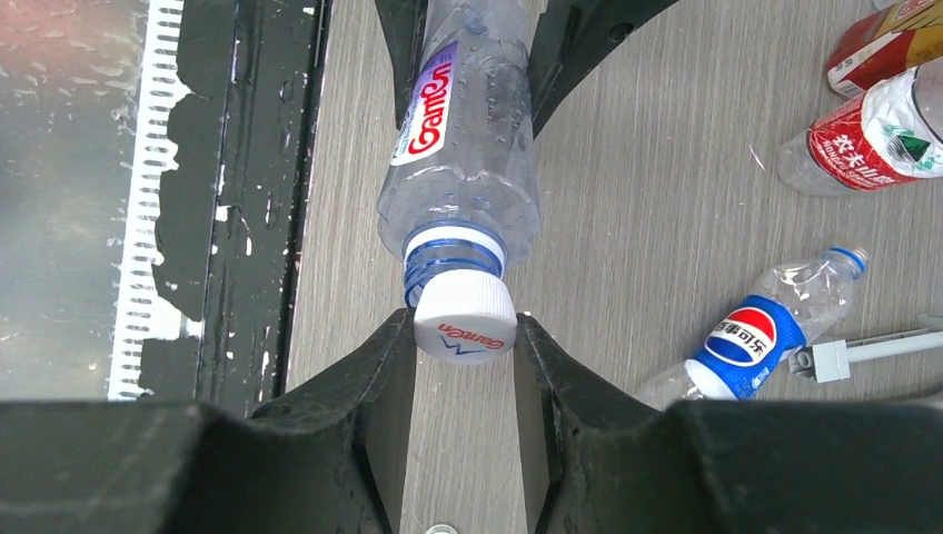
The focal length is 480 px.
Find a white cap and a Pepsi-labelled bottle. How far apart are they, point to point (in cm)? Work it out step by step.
White cap: pixel (463, 319), depth ≈ 12.7 cm
Pepsi-labelled bottle: pixel (796, 303), depth ≈ 37.3 cm
Offset across the image ≈ 25.6 cm
Depth offset = 37.3 - 12.7 = 24.6 cm
Straight-line distance = √(offset across the image² + depth offset²) = √(25.6² + 24.6²) = 35.5 cm
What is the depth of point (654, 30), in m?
0.41
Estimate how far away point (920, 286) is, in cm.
42.5
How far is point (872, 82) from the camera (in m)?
0.38
